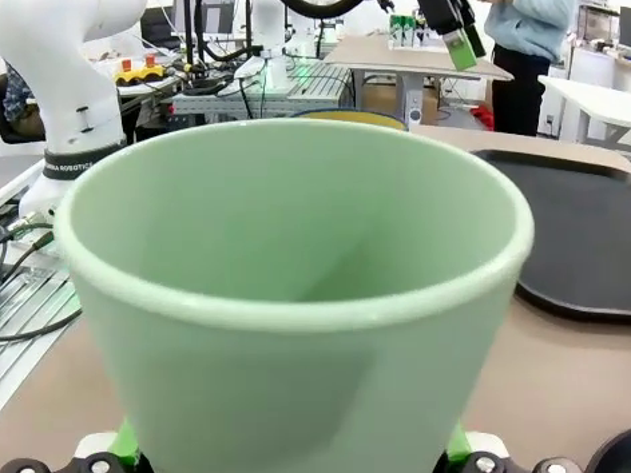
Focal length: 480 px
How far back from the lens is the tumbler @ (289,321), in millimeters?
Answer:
Approximately 52 mm.
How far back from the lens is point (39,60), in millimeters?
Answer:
Approximately 478 mm.
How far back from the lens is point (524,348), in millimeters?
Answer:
Approximately 285 mm.
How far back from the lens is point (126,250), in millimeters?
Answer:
Approximately 99 mm.
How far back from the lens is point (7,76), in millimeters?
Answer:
Approximately 2009 mm.
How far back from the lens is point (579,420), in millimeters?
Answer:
Approximately 228 mm.
